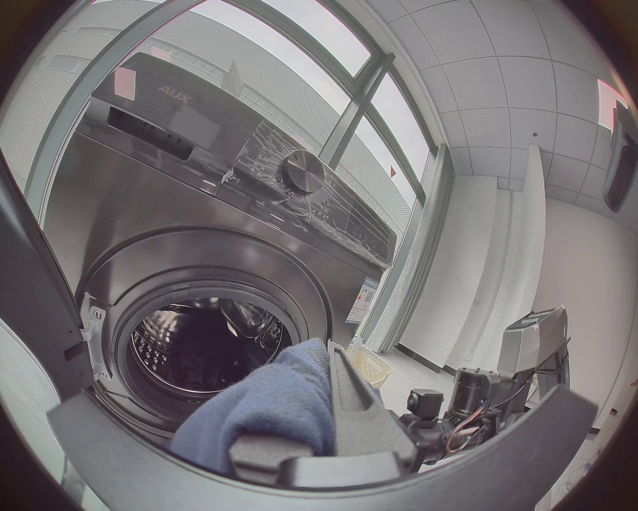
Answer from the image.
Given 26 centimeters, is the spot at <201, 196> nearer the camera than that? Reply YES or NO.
YES

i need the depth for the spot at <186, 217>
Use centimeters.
Approx. 15.7 centimeters

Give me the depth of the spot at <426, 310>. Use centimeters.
Approx. 201.0 centimeters

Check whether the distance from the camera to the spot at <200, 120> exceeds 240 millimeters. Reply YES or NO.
NO

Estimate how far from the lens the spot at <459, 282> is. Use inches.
Approx. 72.3 inches

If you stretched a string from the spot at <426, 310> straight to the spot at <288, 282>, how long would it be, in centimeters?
Approx. 239.7 centimeters

